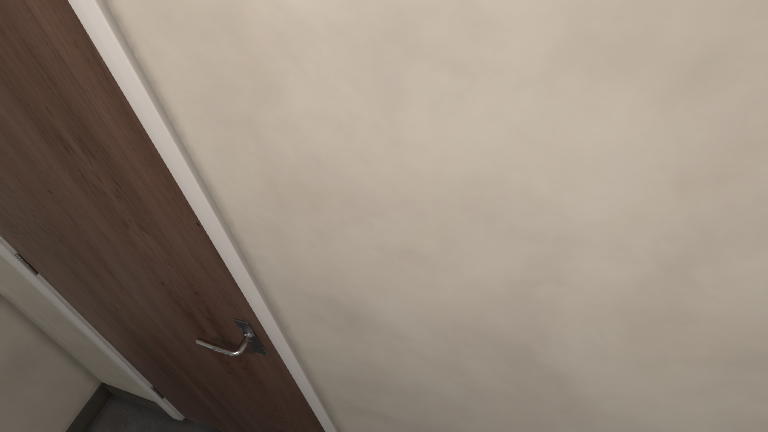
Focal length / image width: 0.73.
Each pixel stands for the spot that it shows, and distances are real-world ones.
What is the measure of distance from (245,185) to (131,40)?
0.25 metres

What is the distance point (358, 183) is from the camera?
75.2 centimetres

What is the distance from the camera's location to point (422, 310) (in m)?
0.94

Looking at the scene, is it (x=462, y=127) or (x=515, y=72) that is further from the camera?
(x=462, y=127)

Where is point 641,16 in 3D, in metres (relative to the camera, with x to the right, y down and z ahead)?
(0.207, -0.161, 0.456)

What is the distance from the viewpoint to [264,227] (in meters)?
0.93

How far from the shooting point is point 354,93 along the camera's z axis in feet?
2.08

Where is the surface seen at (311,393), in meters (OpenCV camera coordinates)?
(-0.183, 0.448, 1.429)

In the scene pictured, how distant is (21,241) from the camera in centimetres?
144.1

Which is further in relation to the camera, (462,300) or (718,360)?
(462,300)

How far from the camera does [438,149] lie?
2.134ft

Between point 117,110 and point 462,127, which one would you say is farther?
point 117,110

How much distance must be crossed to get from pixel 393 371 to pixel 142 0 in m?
0.83

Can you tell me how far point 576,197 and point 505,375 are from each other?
48.0 centimetres

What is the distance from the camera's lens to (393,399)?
1.29 meters

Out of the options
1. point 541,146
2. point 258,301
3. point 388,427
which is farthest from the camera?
point 388,427

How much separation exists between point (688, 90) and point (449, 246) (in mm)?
371

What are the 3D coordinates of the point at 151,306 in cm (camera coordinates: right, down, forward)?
(-59.1, 23.0, 144.0)

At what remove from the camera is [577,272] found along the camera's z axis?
0.72m

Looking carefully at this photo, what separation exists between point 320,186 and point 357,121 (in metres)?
0.15

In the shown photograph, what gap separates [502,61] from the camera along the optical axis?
1.752ft

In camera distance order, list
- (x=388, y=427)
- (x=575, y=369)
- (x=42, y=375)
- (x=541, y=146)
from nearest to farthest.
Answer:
1. (x=541, y=146)
2. (x=575, y=369)
3. (x=388, y=427)
4. (x=42, y=375)

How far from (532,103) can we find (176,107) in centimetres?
48.5
